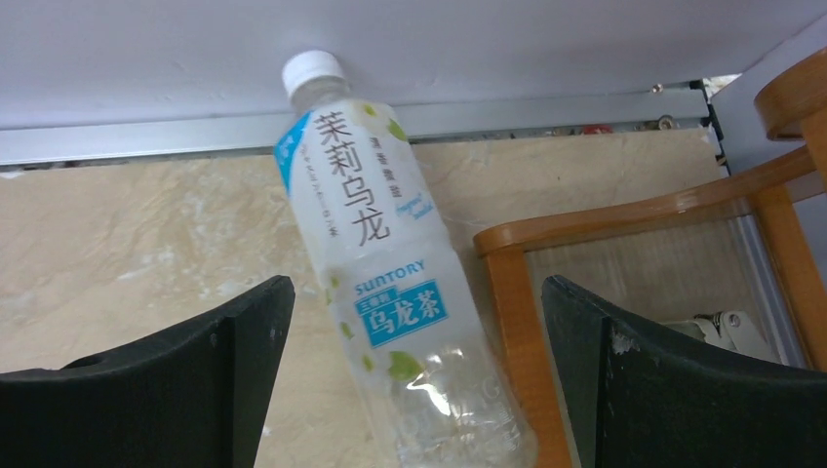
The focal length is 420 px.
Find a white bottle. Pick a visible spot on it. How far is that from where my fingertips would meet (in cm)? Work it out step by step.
Where the fingertips would meet: at (417, 284), depth ≈ 15.0 cm
White bottle: at (443, 411), depth ≈ 15.9 cm
Ahead = object depth - fingertip depth = 15.9 - 15.0 = 0.9 cm
Right of the fingertips ≈ 1.0 cm
Down from the fingertips ≈ 4.9 cm
Total distance = √(ahead² + right² + down²) = √(0.9² + 1.0² + 4.9²) = 5.1 cm
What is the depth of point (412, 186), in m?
0.18
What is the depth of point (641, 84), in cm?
26.9
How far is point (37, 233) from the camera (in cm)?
21.0
